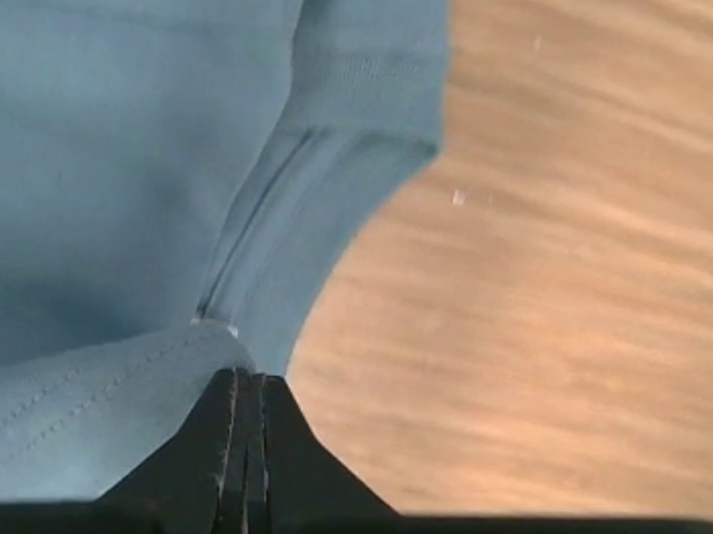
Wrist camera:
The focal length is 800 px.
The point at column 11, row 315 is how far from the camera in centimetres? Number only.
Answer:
19.8
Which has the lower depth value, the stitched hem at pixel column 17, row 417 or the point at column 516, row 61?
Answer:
stitched hem at pixel column 17, row 417
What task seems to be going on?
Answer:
Handling or folding a garment
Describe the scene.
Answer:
A blue-grey piece of fabric with stitched edges lies on a light brown wood-grain surface. A dark gripper at the bottom of the view is at the edge of a fold in the fabric. The surface on the right is mostly bare, with a few small pale specks.
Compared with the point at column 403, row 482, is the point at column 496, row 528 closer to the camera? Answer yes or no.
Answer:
yes
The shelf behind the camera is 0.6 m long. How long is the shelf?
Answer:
The shelf is 0.6 m long.
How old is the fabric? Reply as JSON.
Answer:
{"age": null, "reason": "can't tell from the photo"}
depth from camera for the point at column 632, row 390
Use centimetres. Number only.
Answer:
26.6
